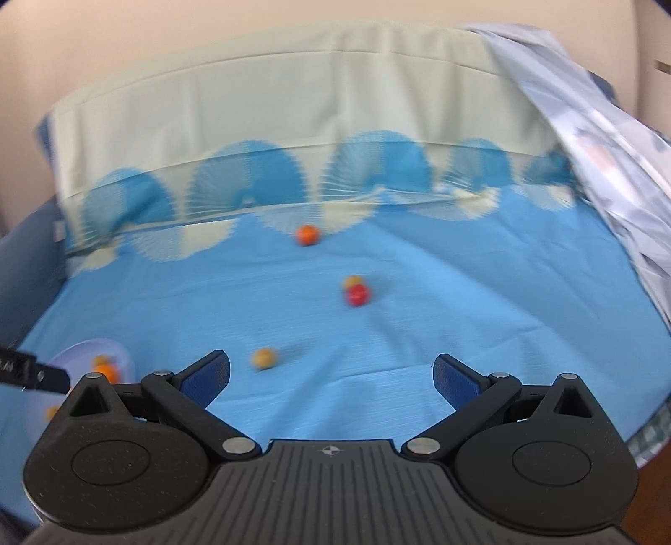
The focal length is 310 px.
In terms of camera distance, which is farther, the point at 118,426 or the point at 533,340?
the point at 533,340

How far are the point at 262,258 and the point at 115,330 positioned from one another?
0.277 metres

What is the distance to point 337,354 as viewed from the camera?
0.358 metres

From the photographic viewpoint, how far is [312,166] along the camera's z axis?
642 mm

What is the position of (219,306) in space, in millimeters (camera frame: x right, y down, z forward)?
(-166, 36, 443)

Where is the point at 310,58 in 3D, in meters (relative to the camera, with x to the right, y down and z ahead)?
(-0.047, -0.467, 0.538)

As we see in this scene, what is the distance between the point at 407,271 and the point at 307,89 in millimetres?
432

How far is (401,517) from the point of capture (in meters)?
0.038

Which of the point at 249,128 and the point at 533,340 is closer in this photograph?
the point at 533,340

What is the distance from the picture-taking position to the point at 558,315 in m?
0.363

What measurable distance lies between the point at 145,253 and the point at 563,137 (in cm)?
101.6

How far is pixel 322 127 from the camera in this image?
61.2 cm

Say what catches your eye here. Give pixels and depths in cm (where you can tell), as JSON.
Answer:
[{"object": "red fruit", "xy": [358, 294], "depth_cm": 42.2}, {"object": "crumpled pale sheet", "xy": [607, 146]}]

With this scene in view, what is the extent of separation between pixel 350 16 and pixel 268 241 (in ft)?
1.841

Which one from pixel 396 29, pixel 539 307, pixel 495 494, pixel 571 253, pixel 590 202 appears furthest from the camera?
pixel 590 202

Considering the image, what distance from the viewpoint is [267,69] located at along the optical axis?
0.534 meters

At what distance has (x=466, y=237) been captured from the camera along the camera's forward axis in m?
0.538

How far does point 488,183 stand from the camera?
28.30 inches
